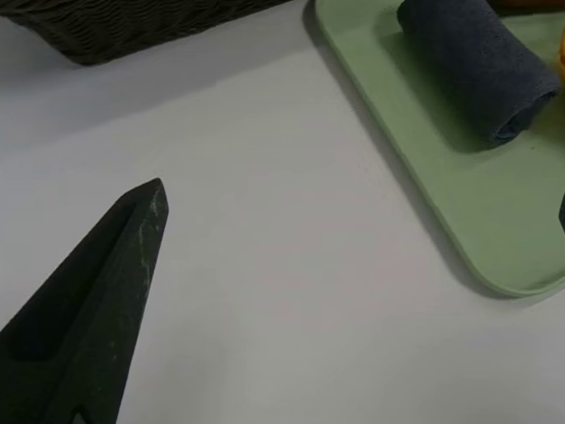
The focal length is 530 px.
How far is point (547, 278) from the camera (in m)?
0.318
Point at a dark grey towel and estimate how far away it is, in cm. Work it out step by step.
Location: (499, 82)
Endpoints: (442, 84), (505, 27)
Size in the image = √((505 − 442)² + (84 − 27)²) = 85 px
Actual size ≈ 5.1 cm
Distance = focal length × actual size ÷ size in the image = 530 × 5.1 ÷ 85 = 31.8 cm
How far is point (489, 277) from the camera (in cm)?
30.6
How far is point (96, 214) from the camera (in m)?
0.325
